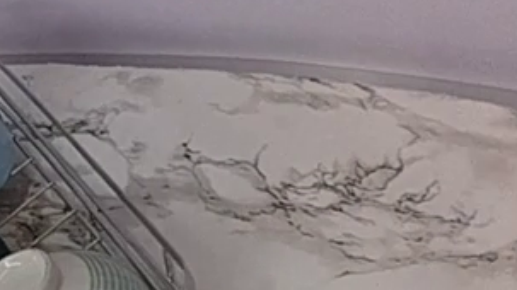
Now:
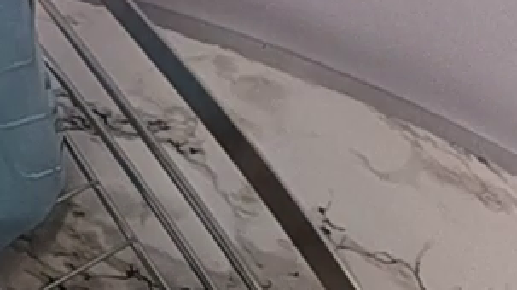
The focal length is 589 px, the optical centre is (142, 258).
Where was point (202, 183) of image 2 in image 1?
[105, 149]
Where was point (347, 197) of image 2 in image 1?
[202, 132]
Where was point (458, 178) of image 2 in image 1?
[291, 97]
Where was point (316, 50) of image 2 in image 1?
[183, 47]
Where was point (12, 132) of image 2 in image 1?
out of view
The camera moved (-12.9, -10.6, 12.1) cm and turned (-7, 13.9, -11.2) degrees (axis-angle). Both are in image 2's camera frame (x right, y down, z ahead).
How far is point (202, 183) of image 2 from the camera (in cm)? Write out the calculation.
Same point in image 1: (105, 149)
Lens distortion: small
With the camera's turn undone = (105, 149) rotated by (7, -13.9, 11.2) degrees = (-15, 46)
Parallax in x = -15 - 202 = -217 px
Pixels from centre = -15 - 142 = -157 px
Depth = (focal length · move right - pixels from centre · move ahead) / parallax = (589 · (-12.9) - (-157) · 12.1) / (-217) = (-7598.1 - (-1899.7)) / (-217) = -5698.4 / (-217) = 26.3 cm
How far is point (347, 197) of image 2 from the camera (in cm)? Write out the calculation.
Same point in image 1: (202, 132)
Lens distortion: too large to triangulate
Depth by eye ≈ 26.5 cm
